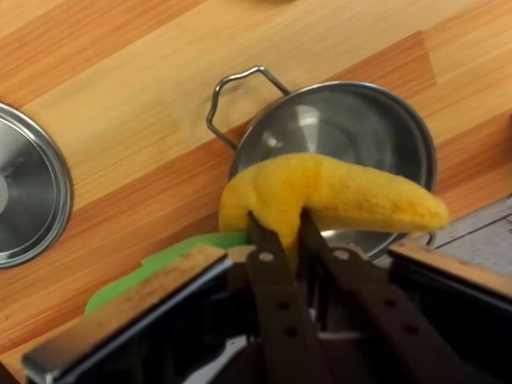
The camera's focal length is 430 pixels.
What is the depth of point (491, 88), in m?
0.224
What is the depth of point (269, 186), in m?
0.156
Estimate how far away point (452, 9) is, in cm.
20.9
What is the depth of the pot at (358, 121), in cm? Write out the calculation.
Physical size ~ 10.6 cm
Edges: (206, 119), (429, 133)
Apparent size = sqrt((429 - 206)**2 + (133 - 119)**2) = 223 px
Depth = focal length * physical size / apparent size = 430 * 10.6 / 223 = 20.4 cm
